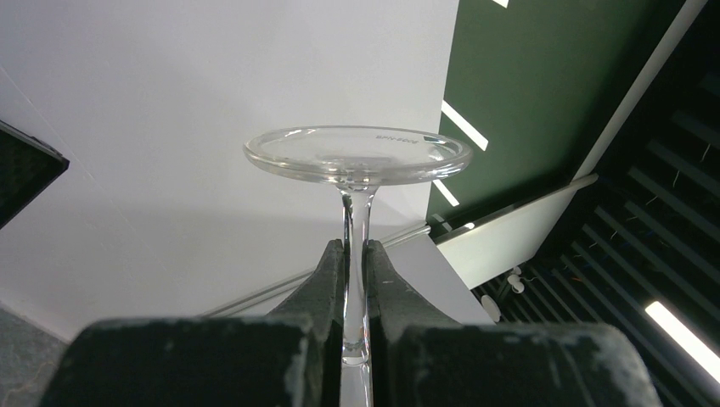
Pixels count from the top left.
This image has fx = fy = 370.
sensor-to-spot at pixel x=593, y=38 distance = 127 centimeters
depth reading for the spot at pixel x=447, y=40 = 74 centimeters
viewer distance to the spot at pixel x=587, y=257 = 228 centimeters
depth of the spot at pixel x=661, y=279 = 198 centimeters
measured depth of the spot at pixel x=599, y=177 = 203 centimeters
